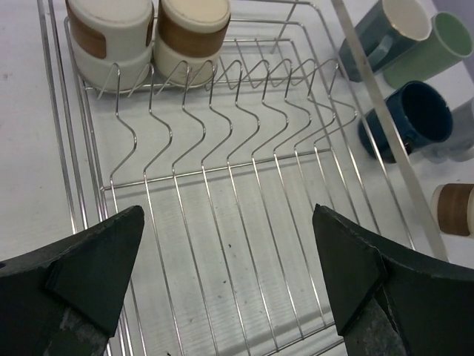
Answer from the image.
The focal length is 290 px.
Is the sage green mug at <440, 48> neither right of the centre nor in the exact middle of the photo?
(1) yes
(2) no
2
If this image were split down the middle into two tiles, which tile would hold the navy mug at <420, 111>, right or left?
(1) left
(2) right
2
